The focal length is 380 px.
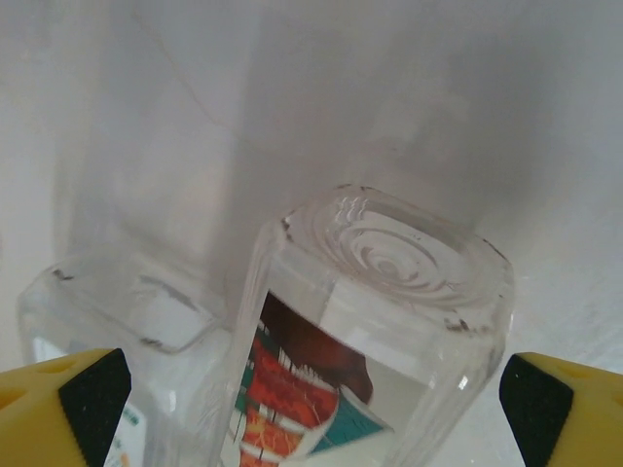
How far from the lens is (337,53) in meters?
0.12

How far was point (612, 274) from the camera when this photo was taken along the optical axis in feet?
0.36

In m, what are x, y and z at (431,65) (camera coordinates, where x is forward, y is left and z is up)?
(0.111, -0.036, 0.049)

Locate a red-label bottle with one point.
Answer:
(381, 322)

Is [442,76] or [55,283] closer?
[442,76]

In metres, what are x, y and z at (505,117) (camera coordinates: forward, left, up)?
(0.107, -0.056, 0.033)

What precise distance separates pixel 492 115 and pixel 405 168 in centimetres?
2.9

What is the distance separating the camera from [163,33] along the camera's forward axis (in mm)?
142

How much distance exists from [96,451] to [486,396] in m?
0.12

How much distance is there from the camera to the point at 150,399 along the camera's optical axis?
0.14 meters

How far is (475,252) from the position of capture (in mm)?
123

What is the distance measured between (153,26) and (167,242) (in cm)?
9.0

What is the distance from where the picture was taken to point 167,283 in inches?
6.75

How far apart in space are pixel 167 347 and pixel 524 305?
0.402ft

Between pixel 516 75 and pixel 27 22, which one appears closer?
pixel 516 75

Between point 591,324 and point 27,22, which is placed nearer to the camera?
point 591,324

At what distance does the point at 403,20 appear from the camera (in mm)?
110

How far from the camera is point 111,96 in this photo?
16.2 centimetres
